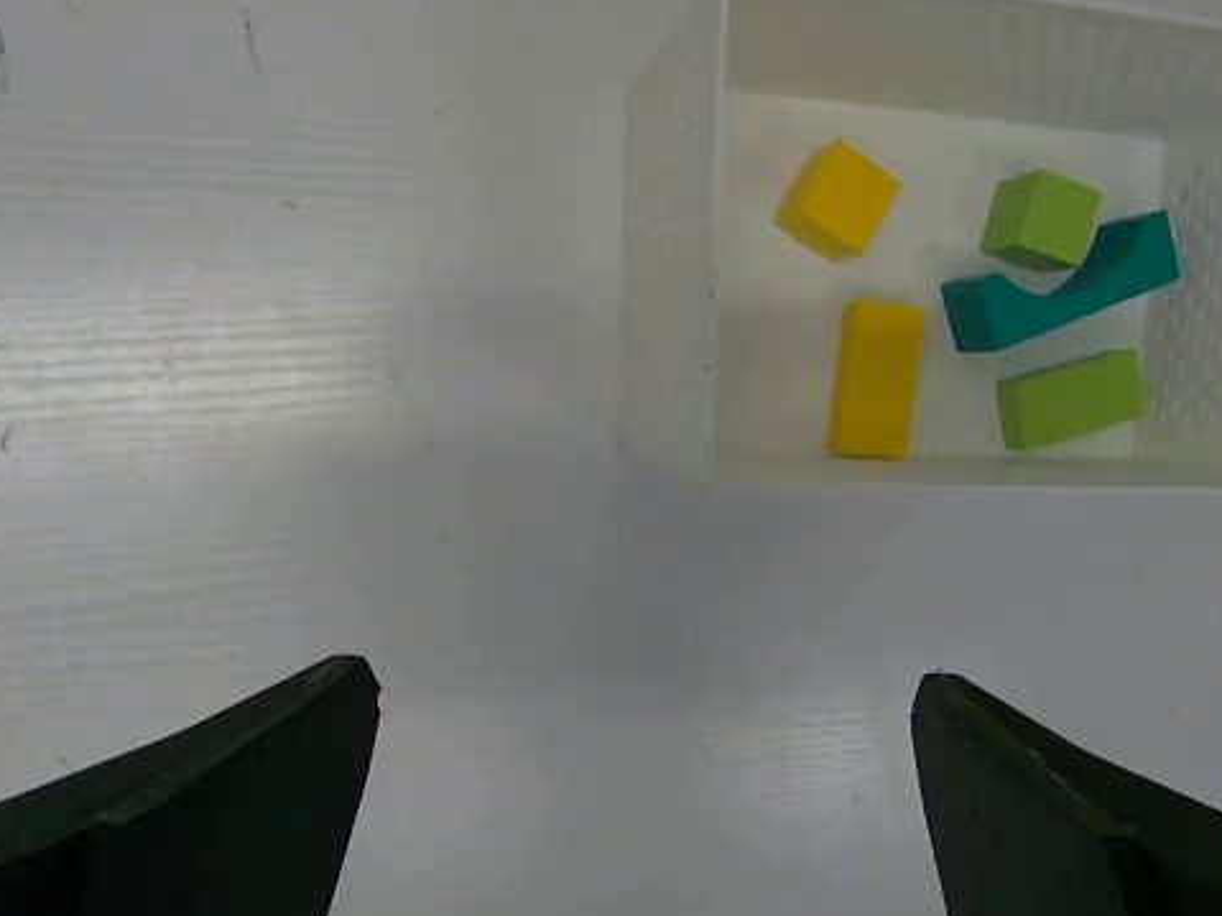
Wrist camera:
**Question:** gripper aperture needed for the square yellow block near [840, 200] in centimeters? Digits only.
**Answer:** 3.0

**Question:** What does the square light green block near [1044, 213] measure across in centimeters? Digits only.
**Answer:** 3.4

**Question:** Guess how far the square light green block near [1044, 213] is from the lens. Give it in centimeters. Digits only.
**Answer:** 32.5

